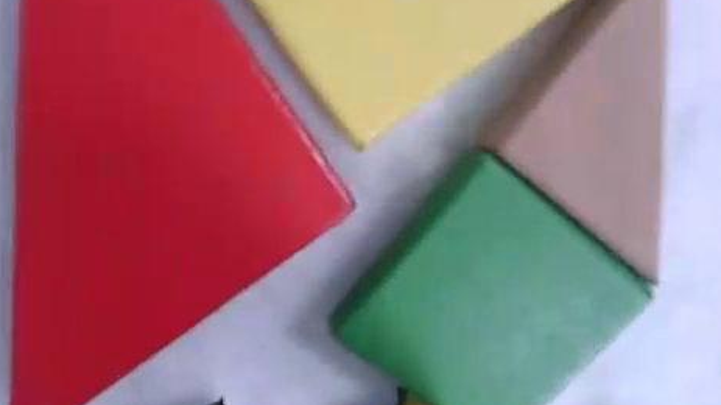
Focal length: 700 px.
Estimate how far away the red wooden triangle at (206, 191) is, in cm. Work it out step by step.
Physical size ≈ 4.8 cm
Edge pixels: (16, 187), (348, 194)
Apparent size = √((348 − 16)² + (194 − 187)²) = 332 px
Distance from the camera = focal length × physical size ÷ apparent size = 700 × 4.8 ÷ 332 = 10.1 cm
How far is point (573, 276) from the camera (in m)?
0.10
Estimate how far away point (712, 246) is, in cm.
11.4
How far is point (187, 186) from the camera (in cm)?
10.1
